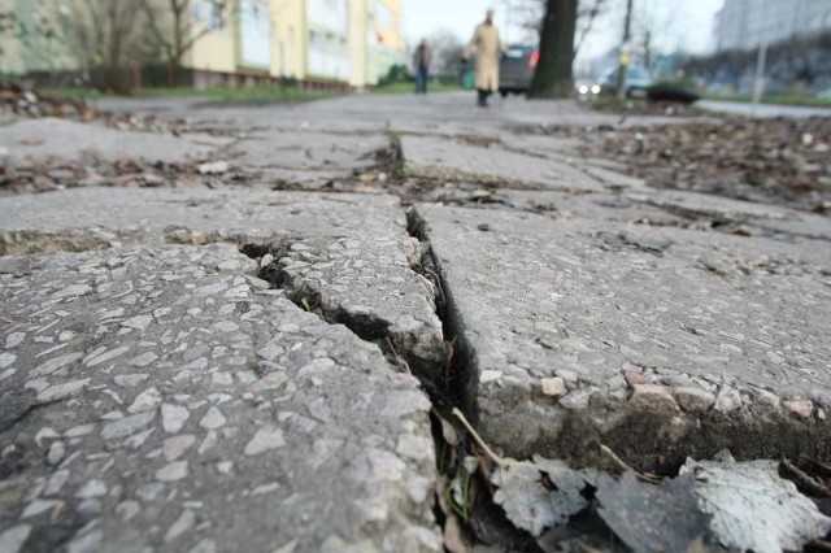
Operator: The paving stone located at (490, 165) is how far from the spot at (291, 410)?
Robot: The vector from the spot at (291, 410) to the paving stone located at (490, 165) has a length of 42.4 inches.
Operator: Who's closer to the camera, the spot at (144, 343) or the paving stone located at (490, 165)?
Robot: When the spot at (144, 343) and the paving stone located at (490, 165) are compared by distance to the camera, the closer is the spot at (144, 343).
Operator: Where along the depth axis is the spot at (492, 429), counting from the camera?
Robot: Measured from the camera, the spot at (492, 429) is 22.0 inches away.
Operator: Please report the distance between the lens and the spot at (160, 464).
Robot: The spot at (160, 464) lies at roughly 19.3 inches from the camera.
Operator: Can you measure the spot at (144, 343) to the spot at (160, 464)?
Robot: Measured point to point, the spot at (144, 343) and the spot at (160, 464) are 5.5 inches apart.
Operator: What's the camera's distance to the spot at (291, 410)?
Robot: The spot at (291, 410) appears at a camera distance of 20.8 inches.
